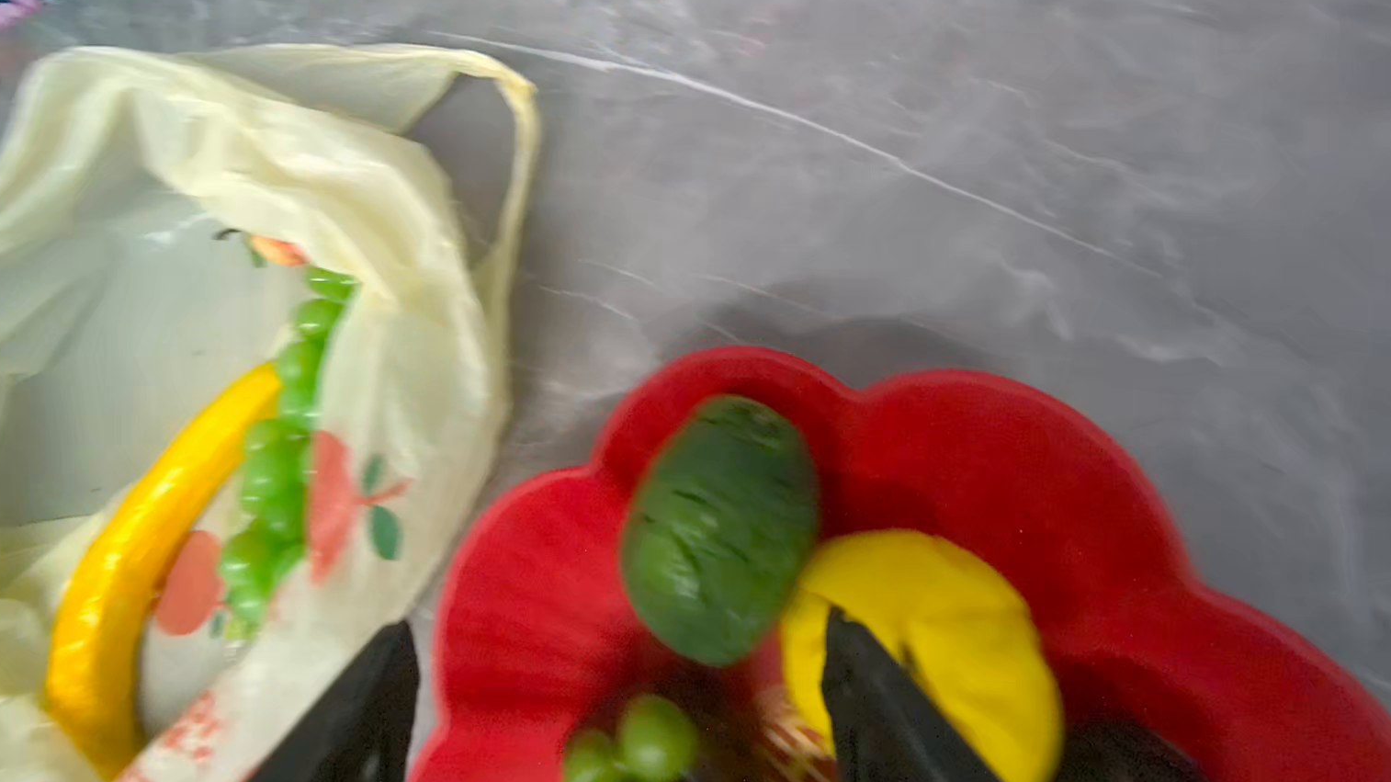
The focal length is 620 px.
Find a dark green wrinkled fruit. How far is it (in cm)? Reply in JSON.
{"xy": [724, 509], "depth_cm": 17.1}
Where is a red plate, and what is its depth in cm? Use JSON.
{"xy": [956, 455], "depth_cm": 18.7}
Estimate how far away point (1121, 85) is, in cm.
23.6
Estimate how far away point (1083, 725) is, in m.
0.157
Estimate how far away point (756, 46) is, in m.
0.292
